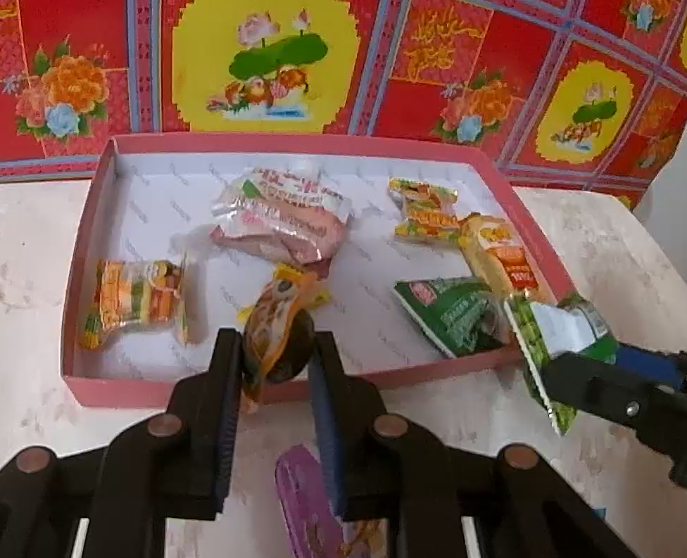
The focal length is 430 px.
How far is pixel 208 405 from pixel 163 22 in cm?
21.1

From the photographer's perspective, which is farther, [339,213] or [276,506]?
[339,213]

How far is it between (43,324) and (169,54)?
0.549 ft

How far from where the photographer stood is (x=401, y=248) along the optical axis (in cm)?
27.7

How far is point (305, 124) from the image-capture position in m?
0.277

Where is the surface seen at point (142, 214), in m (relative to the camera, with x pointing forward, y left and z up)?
(0.240, 0.122, 0.038)

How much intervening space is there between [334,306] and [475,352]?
0.081 metres

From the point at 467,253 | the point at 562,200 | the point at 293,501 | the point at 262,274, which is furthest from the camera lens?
the point at 562,200

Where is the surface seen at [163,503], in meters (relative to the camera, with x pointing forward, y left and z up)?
(0.068, 0.031, -0.043)

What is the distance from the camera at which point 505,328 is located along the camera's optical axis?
0.231 metres

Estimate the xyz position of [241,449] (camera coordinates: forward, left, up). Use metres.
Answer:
(0.175, 0.042, -0.076)

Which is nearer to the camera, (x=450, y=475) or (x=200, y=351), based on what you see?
(x=450, y=475)

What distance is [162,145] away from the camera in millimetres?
251

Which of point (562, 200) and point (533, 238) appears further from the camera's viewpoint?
point (562, 200)

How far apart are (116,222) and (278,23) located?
15.4cm

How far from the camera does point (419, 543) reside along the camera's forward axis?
57 millimetres

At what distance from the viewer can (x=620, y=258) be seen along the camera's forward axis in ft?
1.110

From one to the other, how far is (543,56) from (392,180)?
16.0cm

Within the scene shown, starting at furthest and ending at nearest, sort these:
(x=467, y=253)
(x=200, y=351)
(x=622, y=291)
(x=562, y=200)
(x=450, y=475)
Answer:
1. (x=562, y=200)
2. (x=622, y=291)
3. (x=467, y=253)
4. (x=200, y=351)
5. (x=450, y=475)

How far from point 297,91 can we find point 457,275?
15.8 centimetres

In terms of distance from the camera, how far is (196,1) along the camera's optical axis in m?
0.188

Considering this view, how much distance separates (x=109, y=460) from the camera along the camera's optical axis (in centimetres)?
6.5

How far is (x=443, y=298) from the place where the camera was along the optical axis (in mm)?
220
